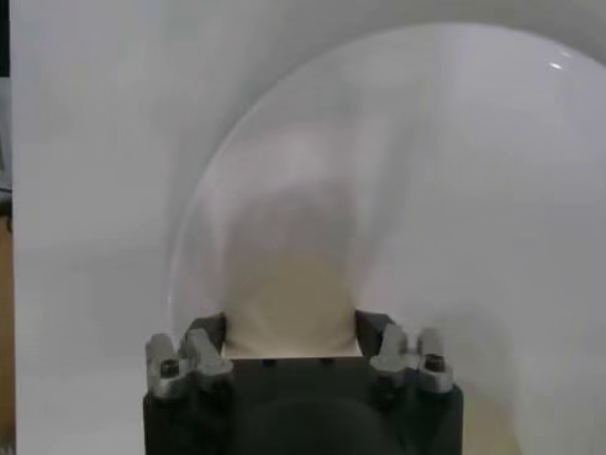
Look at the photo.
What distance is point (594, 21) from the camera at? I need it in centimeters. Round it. Point (594, 21) sits about 26 centimeters away.
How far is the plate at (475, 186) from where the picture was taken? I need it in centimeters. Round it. It's 25 centimeters away.
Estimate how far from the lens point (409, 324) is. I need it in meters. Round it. I'd estimate 0.25 meters.
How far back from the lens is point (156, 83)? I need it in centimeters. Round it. That's 24 centimeters.
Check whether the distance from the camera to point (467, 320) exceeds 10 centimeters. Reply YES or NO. YES.
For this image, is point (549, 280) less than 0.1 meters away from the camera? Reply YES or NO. NO.
